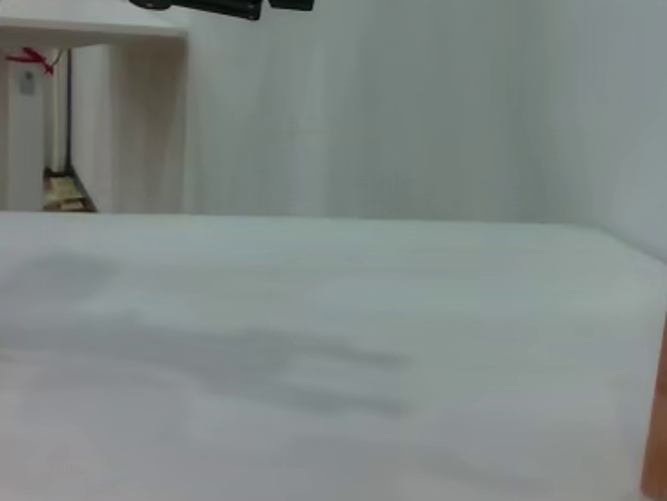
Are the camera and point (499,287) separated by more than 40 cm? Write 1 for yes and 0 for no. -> 1
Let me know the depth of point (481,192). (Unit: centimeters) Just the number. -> 105.8
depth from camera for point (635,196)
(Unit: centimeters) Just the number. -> 82.4
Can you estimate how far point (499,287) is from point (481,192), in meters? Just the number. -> 0.369
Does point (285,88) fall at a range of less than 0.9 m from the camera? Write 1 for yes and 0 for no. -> 0
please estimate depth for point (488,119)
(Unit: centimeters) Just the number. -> 104.2
